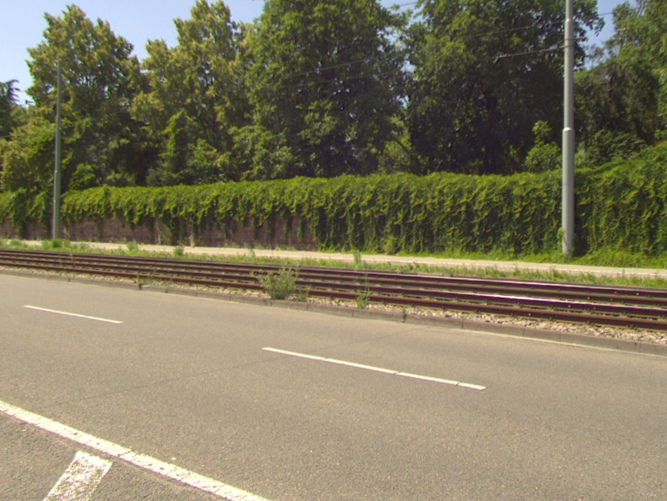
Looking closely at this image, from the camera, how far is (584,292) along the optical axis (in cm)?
1502

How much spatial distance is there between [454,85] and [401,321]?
22360 mm

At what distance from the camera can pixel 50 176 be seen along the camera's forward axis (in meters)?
42.9

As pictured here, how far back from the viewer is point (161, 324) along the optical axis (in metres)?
10.3

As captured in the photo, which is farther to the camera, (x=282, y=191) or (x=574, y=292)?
(x=282, y=191)

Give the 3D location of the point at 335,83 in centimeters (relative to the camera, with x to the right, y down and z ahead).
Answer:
(8, -753, 3215)

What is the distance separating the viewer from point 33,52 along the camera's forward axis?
4663cm

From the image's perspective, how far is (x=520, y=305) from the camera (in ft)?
41.6

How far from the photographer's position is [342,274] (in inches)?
768

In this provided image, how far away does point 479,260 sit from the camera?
2277 cm

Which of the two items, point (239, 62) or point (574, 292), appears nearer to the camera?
point (574, 292)

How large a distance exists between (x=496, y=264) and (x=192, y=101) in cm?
2780

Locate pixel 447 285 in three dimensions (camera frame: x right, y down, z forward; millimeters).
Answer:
(2524, 755, 15523)

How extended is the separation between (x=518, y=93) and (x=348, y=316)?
91.2 ft

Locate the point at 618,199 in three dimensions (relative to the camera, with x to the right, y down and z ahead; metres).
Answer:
(8.32, -1.45, 20.29)

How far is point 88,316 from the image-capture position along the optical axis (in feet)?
36.7

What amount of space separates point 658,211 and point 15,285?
17.1 m

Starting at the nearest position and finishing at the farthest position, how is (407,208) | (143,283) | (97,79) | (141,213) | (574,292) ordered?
(574,292), (143,283), (407,208), (141,213), (97,79)

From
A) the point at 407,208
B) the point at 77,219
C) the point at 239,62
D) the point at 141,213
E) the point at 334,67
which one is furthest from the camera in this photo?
the point at 239,62

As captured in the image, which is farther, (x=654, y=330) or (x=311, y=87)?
(x=311, y=87)

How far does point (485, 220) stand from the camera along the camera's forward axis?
23.2 meters

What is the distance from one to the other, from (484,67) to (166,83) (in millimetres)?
25378

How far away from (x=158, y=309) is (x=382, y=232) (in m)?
14.9
